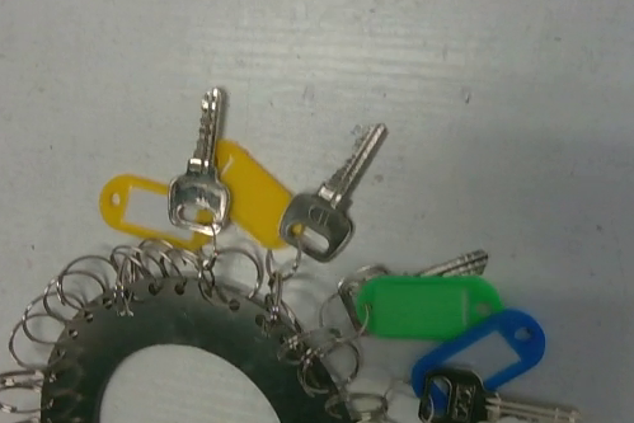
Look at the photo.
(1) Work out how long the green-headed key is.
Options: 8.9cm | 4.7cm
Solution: 4.7cm
